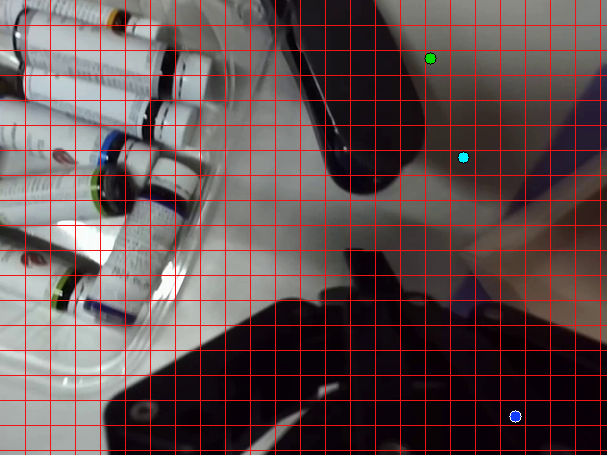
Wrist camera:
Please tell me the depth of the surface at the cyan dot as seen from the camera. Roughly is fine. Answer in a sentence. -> From the look of it, the surface at the cyan dot is 245 millimeters from the camera.
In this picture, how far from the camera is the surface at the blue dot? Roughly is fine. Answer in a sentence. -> The surface at the blue dot has a depth from the camera of 79 millimeters.
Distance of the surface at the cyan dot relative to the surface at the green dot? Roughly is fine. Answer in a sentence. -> Between the surface at the green dot and the surface at the cyan dot, the distance is 53 millimeters.
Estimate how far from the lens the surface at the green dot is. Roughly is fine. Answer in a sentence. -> The camera sees the surface at the green dot at a depth of 240 millimeters.
